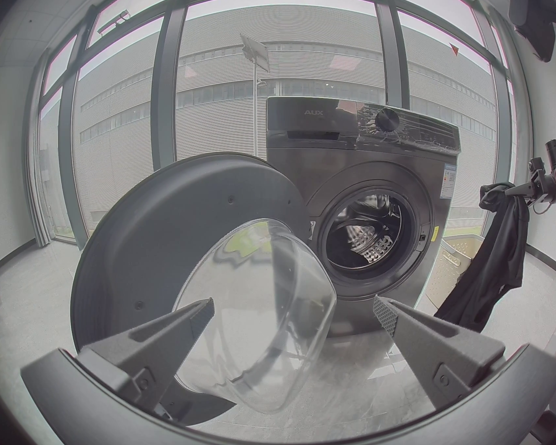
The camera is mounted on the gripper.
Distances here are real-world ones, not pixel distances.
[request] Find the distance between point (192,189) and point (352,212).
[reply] 71.8 cm.
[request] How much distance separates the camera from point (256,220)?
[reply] 22.5 cm.
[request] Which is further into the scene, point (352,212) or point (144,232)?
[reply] Point (352,212).
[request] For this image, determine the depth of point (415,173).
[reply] 37.3 cm.
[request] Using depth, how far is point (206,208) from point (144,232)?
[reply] 6.0 cm.
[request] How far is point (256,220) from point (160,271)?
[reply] 12.9 cm.
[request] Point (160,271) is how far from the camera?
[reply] 12.4 cm.
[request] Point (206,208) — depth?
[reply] 15.6 cm.
